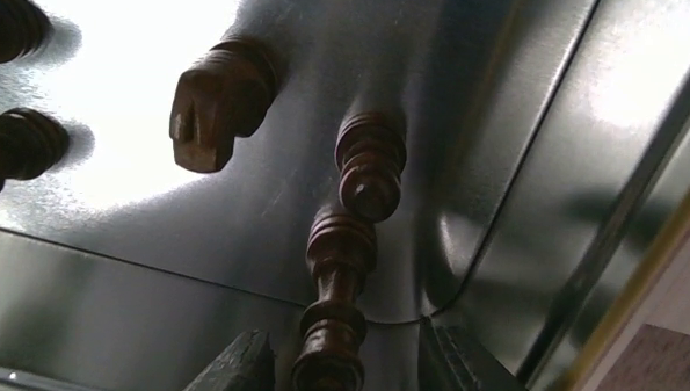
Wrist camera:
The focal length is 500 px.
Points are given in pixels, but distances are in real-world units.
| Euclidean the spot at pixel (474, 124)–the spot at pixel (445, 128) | 0.6 cm. |
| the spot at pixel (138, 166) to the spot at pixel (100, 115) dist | 1.4 cm. |
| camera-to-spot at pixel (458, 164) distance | 11.5 cm. |
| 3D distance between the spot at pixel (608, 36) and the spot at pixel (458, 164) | 4.0 cm. |
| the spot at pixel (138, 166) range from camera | 12.0 cm. |
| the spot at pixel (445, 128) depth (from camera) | 11.1 cm. |
